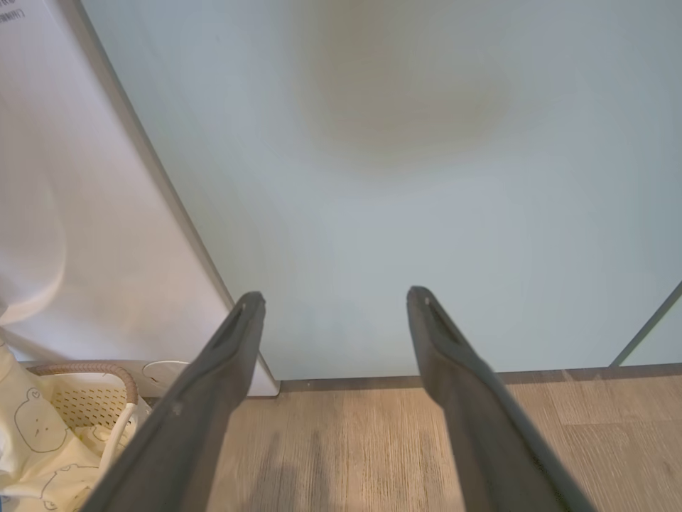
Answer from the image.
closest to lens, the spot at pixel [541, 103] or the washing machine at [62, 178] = The spot at pixel [541, 103]
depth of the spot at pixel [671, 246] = 27 cm
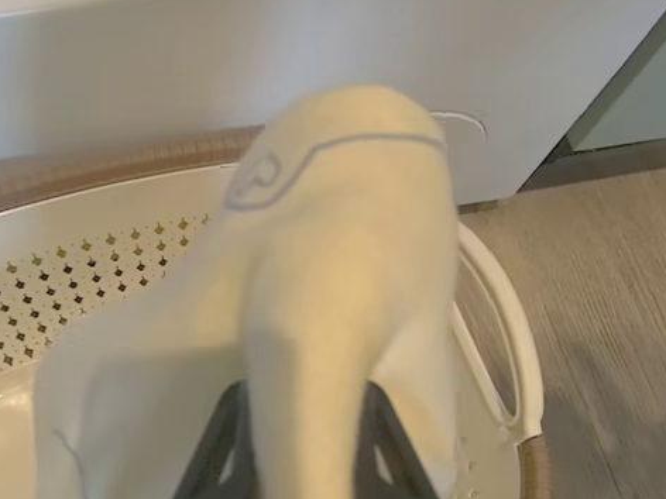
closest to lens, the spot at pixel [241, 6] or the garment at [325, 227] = The garment at [325, 227]
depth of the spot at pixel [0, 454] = 38 cm
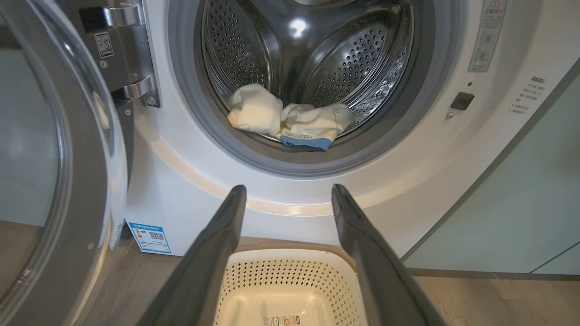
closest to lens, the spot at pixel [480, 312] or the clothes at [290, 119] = The clothes at [290, 119]
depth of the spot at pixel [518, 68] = 24 cm
